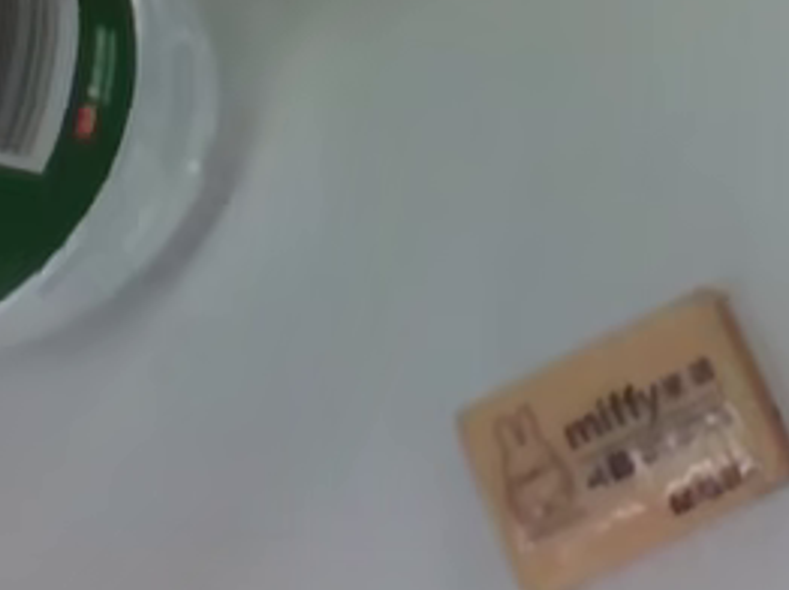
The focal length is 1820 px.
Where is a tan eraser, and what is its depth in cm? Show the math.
Position in the image: (624, 483)
Endpoints: (492, 511), (761, 376)
Apparent span = sqrt((761 - 492)**2 + (511 - 376)**2) = 301 px
Real span ~ 3.2 cm
Depth = focal length * real span / apparent span = 1820 * 3.2 / 301 = 19.3 cm
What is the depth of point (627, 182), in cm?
20.9
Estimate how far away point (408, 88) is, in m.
0.217
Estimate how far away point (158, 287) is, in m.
0.219
